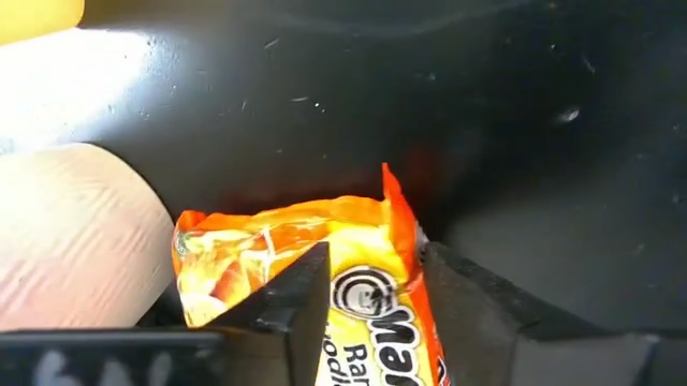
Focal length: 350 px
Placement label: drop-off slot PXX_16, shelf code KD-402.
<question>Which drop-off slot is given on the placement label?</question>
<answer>The drop-off slot is PXX_16.</answer>
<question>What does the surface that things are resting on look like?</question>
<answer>It is a dark, smooth, slightly shiny surface with some small marks on it.</answer>
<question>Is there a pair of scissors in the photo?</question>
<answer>No, there are no scissors in view.</answer>
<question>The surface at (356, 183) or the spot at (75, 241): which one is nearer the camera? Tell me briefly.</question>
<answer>Closer: the surface at (356, 183)</answer>
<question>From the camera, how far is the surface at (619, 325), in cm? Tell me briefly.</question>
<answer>11.1 centimeters, roughly.</answer>
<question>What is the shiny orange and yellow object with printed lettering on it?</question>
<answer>It is a packet of ramen noodles.</answer>
